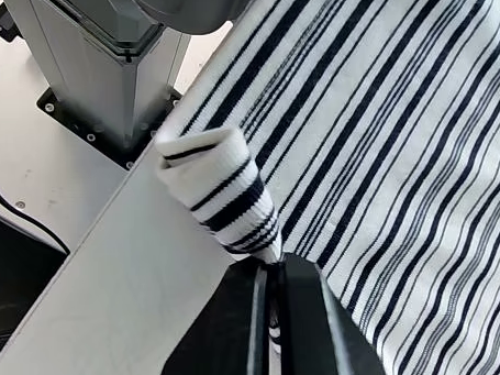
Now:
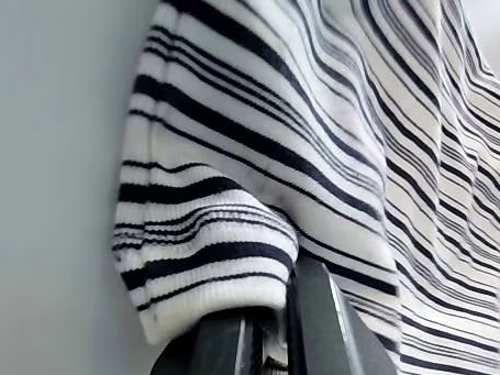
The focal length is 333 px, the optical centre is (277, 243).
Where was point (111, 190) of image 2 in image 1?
moved
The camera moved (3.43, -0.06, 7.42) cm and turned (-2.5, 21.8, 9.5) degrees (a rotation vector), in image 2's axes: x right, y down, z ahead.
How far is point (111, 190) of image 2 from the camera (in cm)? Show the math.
Match in image 1: it moved, so can't triangulate
Depth by eye ≈ 7.1 cm
